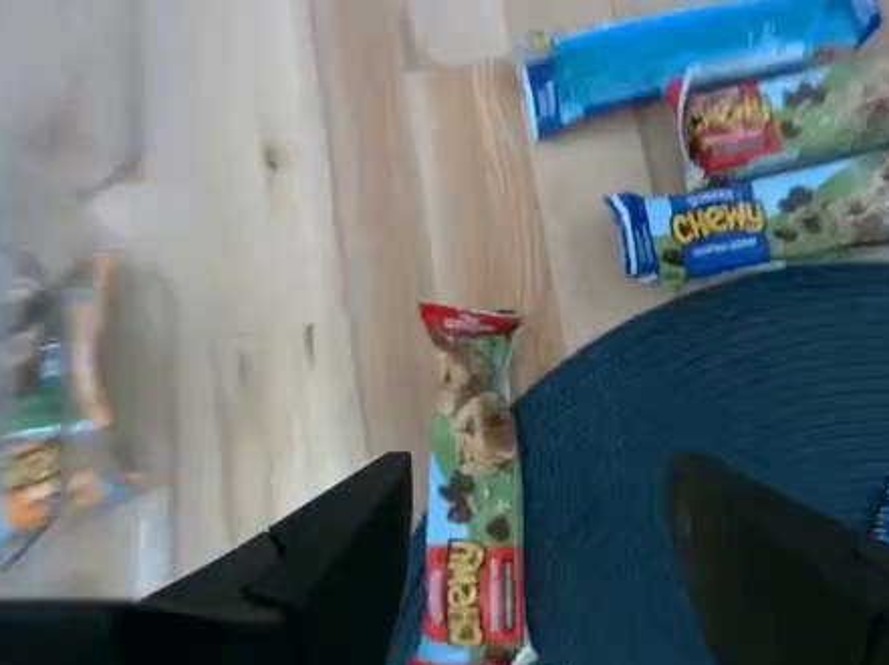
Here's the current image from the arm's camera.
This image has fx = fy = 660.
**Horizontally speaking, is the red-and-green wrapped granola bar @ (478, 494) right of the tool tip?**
no

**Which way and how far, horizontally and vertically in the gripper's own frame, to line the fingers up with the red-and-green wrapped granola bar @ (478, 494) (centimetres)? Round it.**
left by 1 centimetre, down by 6 centimetres

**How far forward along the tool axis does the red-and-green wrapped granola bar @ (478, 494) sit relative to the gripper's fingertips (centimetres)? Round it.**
~9 centimetres

